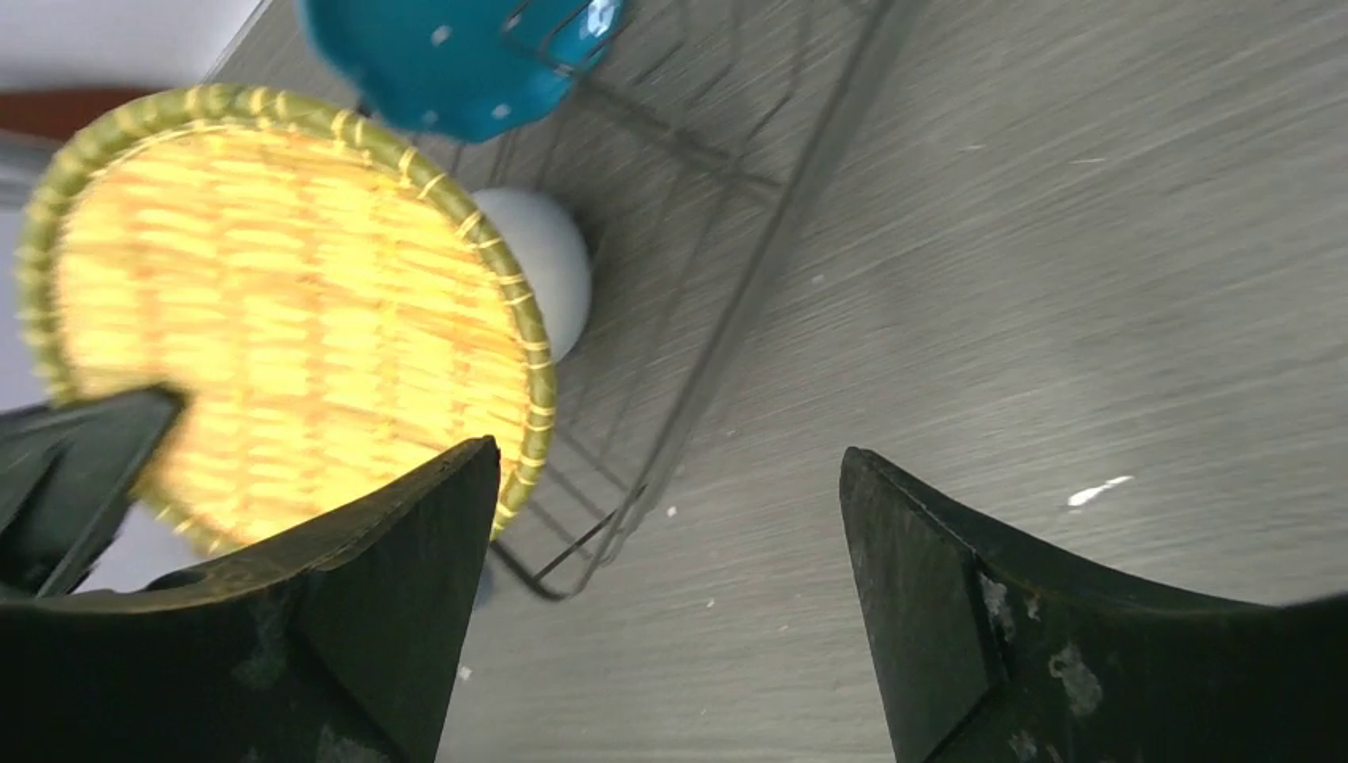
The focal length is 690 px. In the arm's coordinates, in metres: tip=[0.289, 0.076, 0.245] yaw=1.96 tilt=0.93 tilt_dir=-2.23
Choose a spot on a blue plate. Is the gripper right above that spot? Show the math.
Blue plate: at (457, 64)
Where the gripper would land: (931, 373)
Offset right in the image: about -0.216 m
Offset up in the image: about 0.157 m
Image right, in the arm's axes = (cos(yaw), sin(yaw)) = (cos(1.96), sin(1.96)) = (-0.379, 0.925)
Image up, in the arm's axes = (-sin(yaw), cos(yaw)) = (-0.925, -0.379)
Move = offset right * image right + offset up * image up = -0.216 * (-0.379, 0.925) + 0.157 * (-0.925, -0.379) = (-0.063, -0.259) m
Goal = tip + move = (0.289, 0.076) + (-0.063, -0.259) = (0.226, -0.183) m
Distance to move = sqrt((-0.063)^2 + (-0.259)^2) = 0.267 m
Lined up (within 0.02 m)? 0.267 >= 0.02, so no
